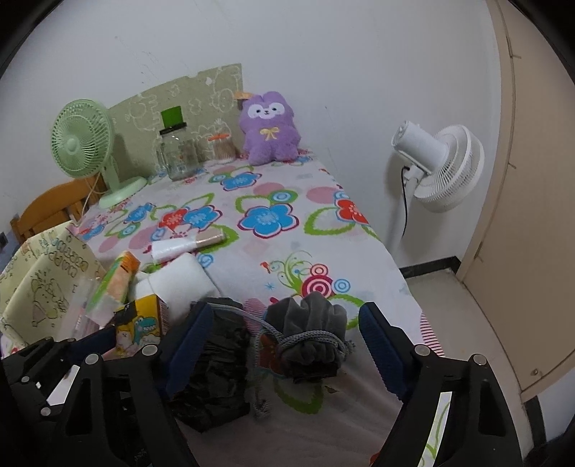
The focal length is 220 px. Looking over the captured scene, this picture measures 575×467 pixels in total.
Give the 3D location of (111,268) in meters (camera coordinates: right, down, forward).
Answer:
(-0.172, 0.022, 0.168)

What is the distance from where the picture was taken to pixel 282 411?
112 millimetres

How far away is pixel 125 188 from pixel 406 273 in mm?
1258

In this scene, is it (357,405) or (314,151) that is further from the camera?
(314,151)

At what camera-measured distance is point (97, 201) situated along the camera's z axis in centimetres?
52.8

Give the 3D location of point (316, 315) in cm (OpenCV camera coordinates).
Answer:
(1.9, 4.4, 13.3)

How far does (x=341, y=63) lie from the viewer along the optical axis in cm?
45.6

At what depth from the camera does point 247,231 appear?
0.895 ft

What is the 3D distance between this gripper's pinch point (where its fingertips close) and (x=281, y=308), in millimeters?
16

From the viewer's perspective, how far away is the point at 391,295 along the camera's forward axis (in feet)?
0.573

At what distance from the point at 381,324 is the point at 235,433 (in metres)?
0.112

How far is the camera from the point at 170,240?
0.806ft

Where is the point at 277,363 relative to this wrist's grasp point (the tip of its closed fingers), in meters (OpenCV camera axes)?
(-0.007, 0.046, 0.011)

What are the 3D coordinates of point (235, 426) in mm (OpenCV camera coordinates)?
(-32, 115, 104)

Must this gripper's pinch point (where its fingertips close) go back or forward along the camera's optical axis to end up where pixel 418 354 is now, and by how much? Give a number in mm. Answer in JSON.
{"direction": "back", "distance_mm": 64}

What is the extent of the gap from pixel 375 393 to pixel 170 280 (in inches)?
7.54

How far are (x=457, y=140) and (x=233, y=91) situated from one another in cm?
62.8

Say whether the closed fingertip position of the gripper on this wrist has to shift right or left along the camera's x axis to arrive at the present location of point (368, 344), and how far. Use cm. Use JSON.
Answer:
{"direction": "right", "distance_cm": 3.9}

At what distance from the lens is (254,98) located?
0.487 metres

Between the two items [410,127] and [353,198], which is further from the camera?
[353,198]

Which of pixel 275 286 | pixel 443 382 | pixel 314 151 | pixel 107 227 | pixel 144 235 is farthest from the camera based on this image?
pixel 314 151

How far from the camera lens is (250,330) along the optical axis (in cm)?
16.3

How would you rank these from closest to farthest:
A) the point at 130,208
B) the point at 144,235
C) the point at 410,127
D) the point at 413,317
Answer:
1. the point at 413,317
2. the point at 144,235
3. the point at 130,208
4. the point at 410,127

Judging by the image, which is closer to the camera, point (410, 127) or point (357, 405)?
point (357, 405)

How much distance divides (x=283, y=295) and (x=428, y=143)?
1.822 ft

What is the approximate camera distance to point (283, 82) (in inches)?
19.30

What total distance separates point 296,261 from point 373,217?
66.8 centimetres
